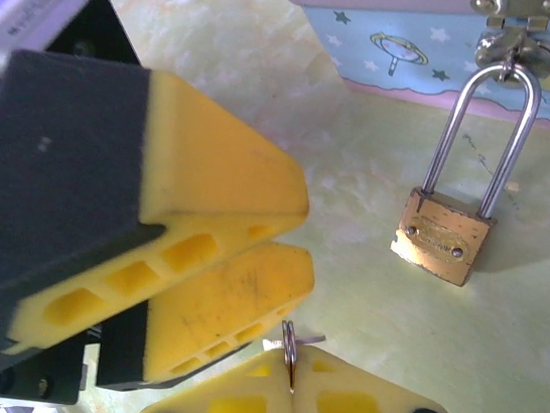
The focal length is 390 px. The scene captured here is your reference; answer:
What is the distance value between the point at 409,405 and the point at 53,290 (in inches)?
2.40

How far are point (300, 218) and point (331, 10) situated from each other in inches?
3.74

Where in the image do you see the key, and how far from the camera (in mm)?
(289, 354), 84 mm

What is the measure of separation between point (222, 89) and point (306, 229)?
4.47 inches

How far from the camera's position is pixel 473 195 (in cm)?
15.1

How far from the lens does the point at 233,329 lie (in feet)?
0.33

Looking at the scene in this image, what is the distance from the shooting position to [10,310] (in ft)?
0.20

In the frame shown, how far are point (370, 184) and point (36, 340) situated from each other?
13.8 centimetres

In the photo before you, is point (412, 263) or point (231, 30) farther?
point (231, 30)

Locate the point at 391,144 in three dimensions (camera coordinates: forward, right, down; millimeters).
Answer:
(175, 52, -28)

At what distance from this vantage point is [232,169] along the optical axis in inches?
3.00

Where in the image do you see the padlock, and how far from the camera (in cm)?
[442, 240], 13.4 cm

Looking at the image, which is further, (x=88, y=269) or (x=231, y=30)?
(x=231, y=30)

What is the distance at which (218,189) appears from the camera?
71 millimetres

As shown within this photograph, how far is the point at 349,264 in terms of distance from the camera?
0.17 meters

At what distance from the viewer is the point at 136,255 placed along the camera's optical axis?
0.07m

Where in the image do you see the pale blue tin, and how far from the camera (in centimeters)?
(412, 43), 13.8 centimeters

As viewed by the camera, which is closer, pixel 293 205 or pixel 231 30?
pixel 293 205

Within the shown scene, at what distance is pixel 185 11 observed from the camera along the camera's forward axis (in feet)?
0.96

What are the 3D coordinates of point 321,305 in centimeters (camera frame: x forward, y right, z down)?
(16.6, 2.0, 4.2)
